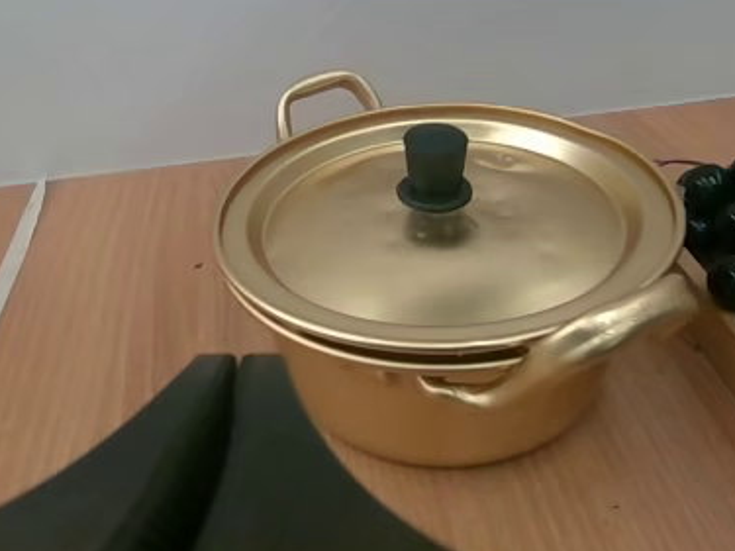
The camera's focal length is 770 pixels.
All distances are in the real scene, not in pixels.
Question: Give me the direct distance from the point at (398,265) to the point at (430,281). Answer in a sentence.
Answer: The point at (398,265) and the point at (430,281) are 1.3 centimetres apart.

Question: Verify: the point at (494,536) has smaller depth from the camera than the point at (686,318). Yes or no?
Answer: No.

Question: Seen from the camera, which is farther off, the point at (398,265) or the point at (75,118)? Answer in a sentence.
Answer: Between the point at (398,265) and the point at (75,118), the one lying at greater depth is the point at (75,118).

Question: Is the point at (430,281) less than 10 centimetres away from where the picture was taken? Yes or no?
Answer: No.

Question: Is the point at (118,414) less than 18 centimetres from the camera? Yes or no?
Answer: No.

